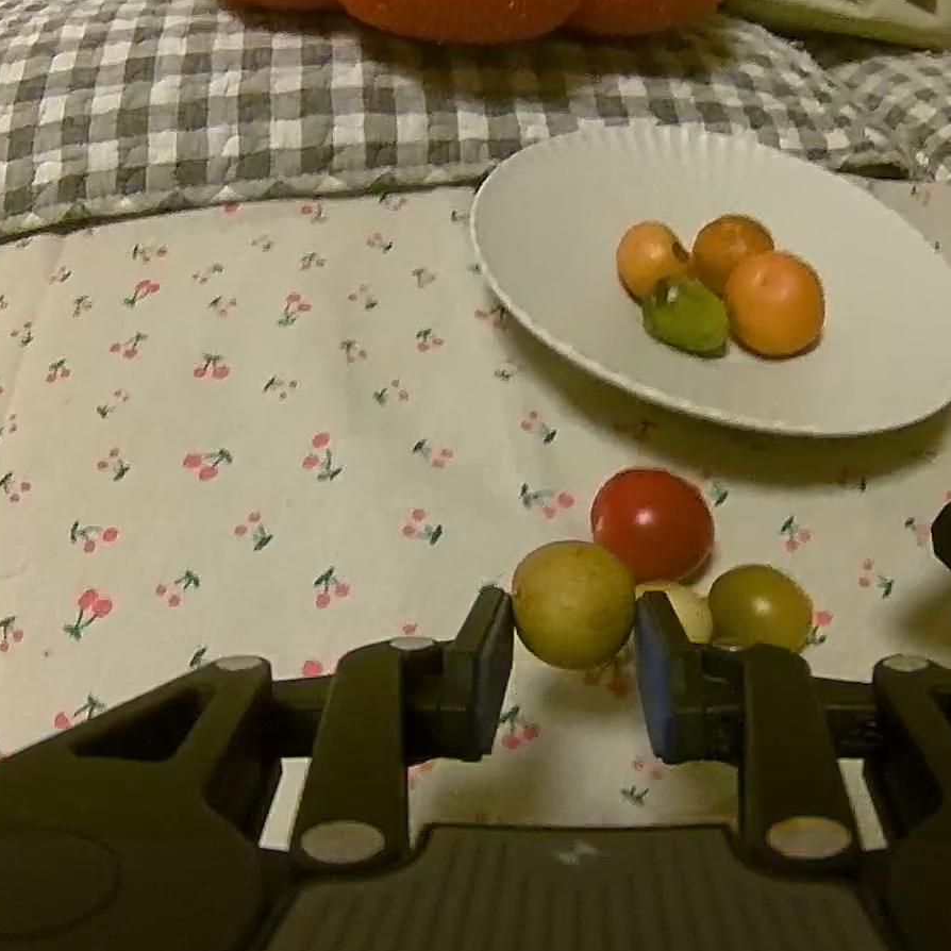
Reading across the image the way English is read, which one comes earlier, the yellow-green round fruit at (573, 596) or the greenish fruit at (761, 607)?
the yellow-green round fruit

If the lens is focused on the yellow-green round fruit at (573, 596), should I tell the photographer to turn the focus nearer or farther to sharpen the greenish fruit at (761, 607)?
farther

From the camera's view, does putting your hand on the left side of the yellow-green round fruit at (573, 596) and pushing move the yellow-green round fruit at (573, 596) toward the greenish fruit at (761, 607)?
yes

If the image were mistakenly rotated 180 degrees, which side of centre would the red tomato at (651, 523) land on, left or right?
left

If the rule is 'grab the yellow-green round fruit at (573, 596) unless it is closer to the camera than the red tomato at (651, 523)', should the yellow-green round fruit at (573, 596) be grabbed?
no

